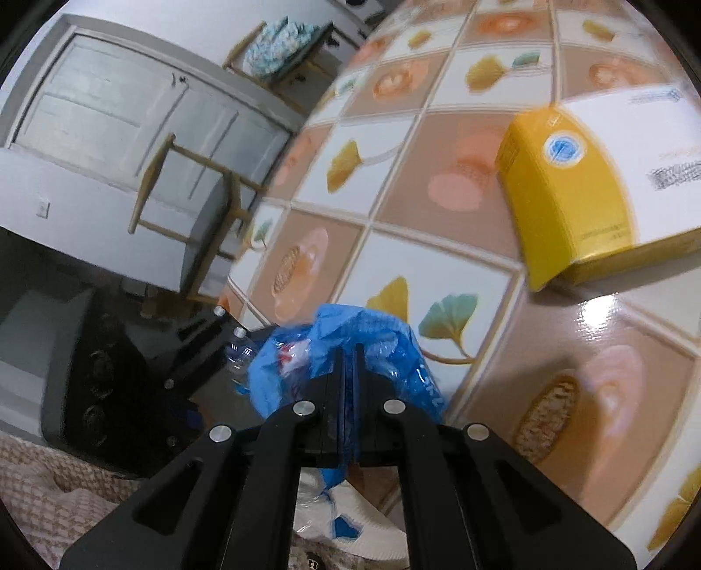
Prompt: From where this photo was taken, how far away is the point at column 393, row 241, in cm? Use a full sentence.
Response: Seen from the camera, the point at column 393, row 241 lies at a depth of 15.2 cm.

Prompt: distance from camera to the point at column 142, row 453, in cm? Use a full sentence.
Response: The depth of the point at column 142, row 453 is 9.5 cm.

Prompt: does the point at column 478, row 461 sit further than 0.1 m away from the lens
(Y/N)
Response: N

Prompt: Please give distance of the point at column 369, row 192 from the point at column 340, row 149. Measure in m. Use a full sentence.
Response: The distance separating the point at column 369, row 192 and the point at column 340, row 149 is roughly 0.072 m.

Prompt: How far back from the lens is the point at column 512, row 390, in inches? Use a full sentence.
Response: Looking through the camera, the point at column 512, row 390 is about 3.5 in away.

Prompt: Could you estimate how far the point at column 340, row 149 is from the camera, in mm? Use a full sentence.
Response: The estimated depth of the point at column 340, row 149 from the camera is 214 mm.

